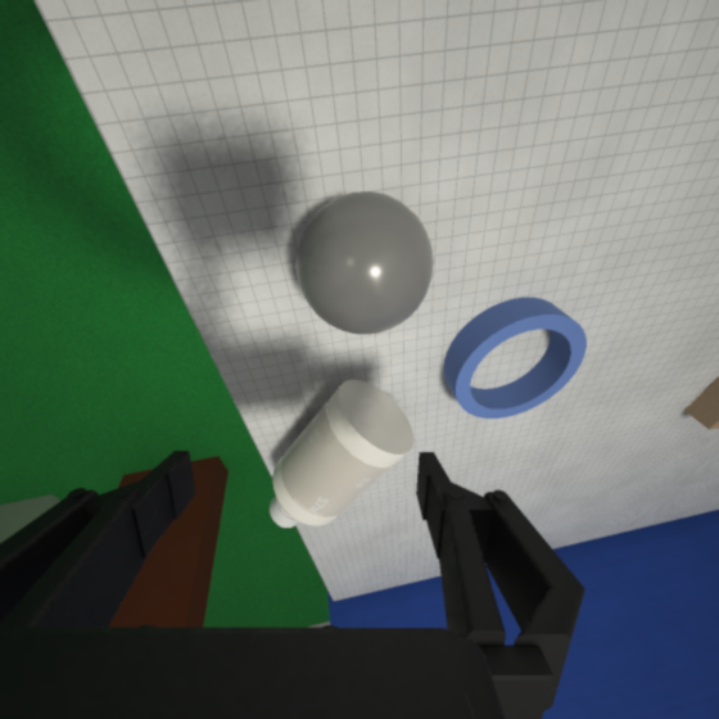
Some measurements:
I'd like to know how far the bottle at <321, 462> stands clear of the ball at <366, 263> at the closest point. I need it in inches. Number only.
2

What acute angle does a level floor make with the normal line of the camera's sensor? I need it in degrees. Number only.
51

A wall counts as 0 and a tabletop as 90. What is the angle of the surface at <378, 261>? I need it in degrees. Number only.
66

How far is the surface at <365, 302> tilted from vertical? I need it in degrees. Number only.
81

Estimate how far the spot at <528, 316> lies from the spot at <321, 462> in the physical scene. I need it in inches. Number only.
6

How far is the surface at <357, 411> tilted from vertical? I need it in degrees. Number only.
0

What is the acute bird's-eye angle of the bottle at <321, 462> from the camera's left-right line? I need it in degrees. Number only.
54

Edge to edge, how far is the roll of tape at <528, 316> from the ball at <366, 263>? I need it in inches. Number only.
3

